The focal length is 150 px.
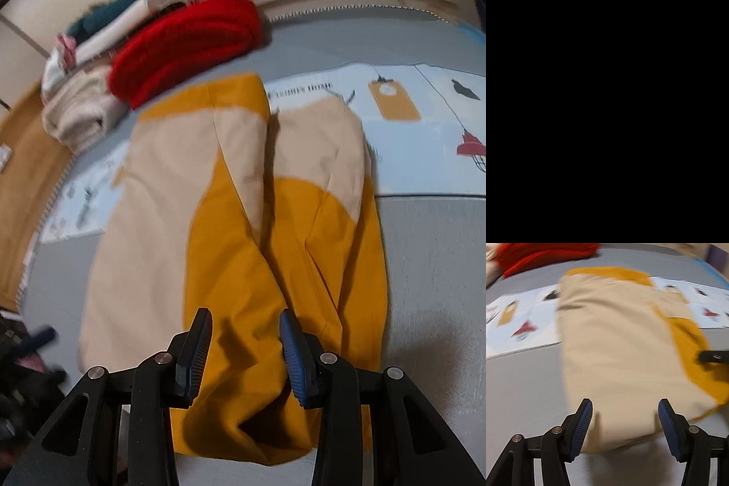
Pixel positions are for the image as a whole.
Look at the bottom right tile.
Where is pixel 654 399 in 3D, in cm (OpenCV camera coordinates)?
(6.4, 4.8, 18.7)

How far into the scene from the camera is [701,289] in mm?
519

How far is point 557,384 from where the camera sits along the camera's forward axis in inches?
10.78

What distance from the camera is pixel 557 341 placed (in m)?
0.326

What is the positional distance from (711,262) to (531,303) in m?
1.407

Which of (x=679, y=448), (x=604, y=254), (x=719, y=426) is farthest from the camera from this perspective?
(x=604, y=254)

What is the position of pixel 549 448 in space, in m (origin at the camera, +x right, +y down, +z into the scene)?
(-0.032, 0.044, 0.065)

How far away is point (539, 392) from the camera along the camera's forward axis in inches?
10.38

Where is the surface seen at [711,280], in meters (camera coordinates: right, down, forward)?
(0.625, -0.530, 0.612)

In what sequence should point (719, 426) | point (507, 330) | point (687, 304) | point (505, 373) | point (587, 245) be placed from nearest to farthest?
point (719, 426)
point (505, 373)
point (507, 330)
point (687, 304)
point (587, 245)

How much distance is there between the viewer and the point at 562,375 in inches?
11.15

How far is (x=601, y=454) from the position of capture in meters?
0.196

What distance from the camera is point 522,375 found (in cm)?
28.0

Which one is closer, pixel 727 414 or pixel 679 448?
pixel 679 448

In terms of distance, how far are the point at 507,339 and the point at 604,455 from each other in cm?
38.3

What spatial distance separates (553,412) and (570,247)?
2.461ft

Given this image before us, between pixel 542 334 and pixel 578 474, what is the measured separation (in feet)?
1.030

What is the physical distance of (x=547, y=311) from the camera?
0.381 m

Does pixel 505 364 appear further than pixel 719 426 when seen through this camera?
Yes

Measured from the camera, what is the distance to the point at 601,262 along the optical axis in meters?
0.612

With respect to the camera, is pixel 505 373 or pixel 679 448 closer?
pixel 679 448

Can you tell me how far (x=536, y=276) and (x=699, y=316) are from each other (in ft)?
2.406

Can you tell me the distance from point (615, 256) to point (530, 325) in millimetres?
650
